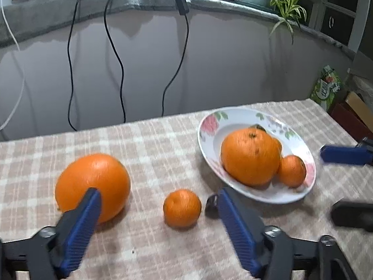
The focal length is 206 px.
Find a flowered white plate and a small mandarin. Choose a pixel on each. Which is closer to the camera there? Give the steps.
Flowered white plate: pixel (210, 145), depth ≈ 25.8 cm
Small mandarin: pixel (182, 208), depth ≈ 18.0 cm
Comparison: 18.0 < 25.8
Answer: small mandarin
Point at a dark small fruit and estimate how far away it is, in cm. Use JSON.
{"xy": [210, 205], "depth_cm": 20.1}
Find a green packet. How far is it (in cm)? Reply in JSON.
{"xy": [327, 87], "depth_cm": 67.0}
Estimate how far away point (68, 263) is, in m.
0.061
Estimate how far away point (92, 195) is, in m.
0.104
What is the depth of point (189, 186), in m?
0.236
